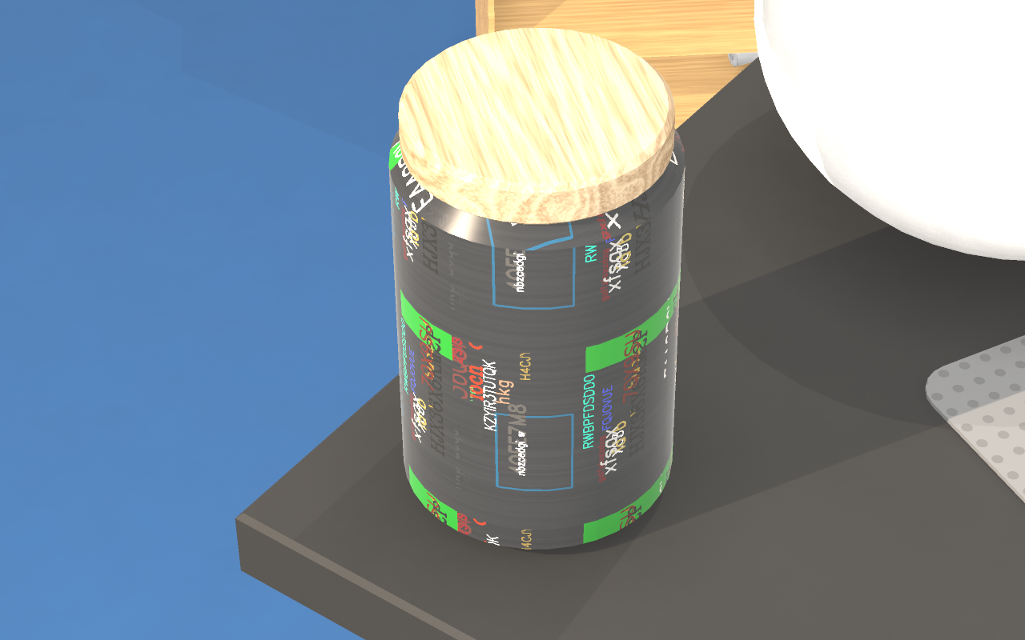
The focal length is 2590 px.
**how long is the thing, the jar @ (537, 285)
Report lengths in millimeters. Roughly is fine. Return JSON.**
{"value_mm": 163}

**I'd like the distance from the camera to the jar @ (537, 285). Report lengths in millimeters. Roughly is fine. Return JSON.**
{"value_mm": 747}

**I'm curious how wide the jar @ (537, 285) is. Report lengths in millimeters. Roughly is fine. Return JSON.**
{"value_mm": 86}

